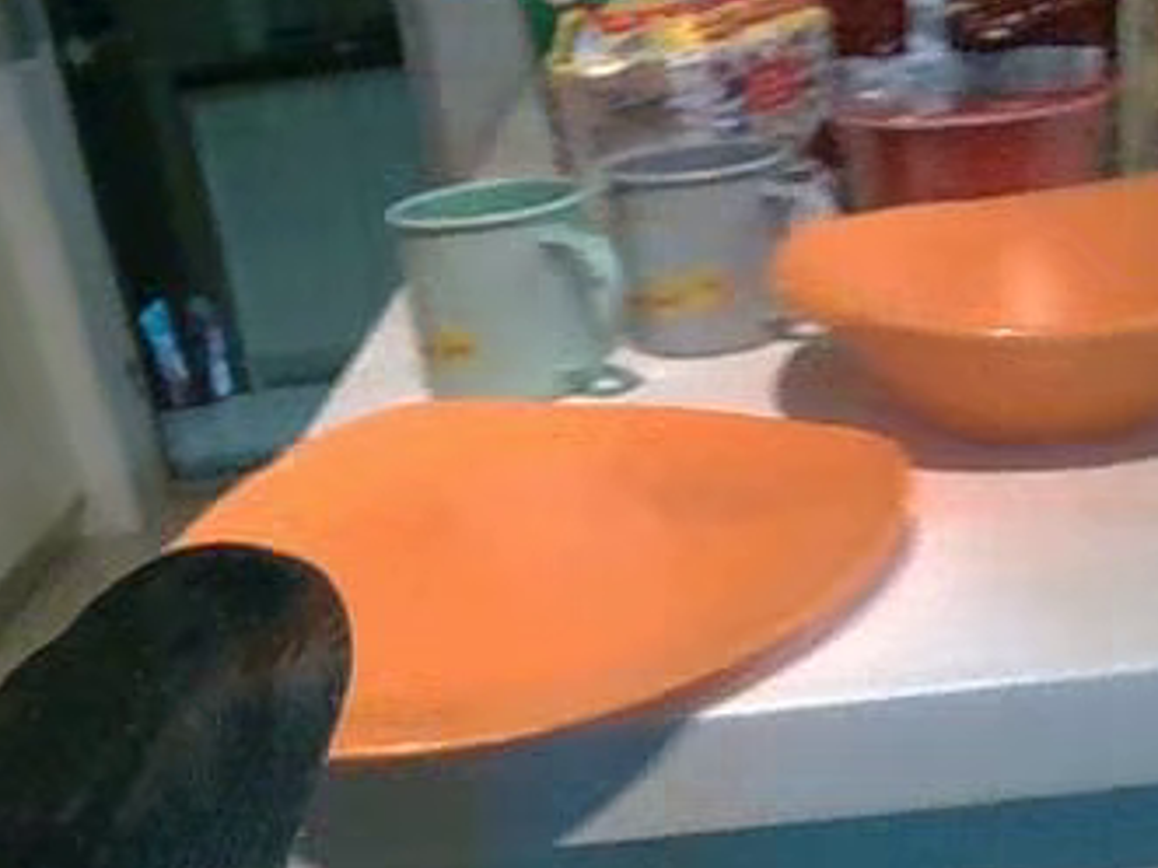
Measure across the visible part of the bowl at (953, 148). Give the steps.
Actual span ≈ 11.4 cm
Edges: (844, 159), (1105, 133)
Span in the image = √((1105 − 844)² + (159 − 133)²) = 262 px
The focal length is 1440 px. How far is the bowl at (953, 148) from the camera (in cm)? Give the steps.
Distance = focal length × actual span ÷ span in the image = 1440 × 11.4 ÷ 262 = 62.7 cm
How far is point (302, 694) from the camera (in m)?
0.094
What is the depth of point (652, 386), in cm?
58.3
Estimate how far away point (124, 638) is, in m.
0.080
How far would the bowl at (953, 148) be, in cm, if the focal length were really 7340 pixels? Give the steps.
Distance = focal length × actual span ÷ span in the image = 7340 × 11.4 ÷ 262 = 319.4 cm
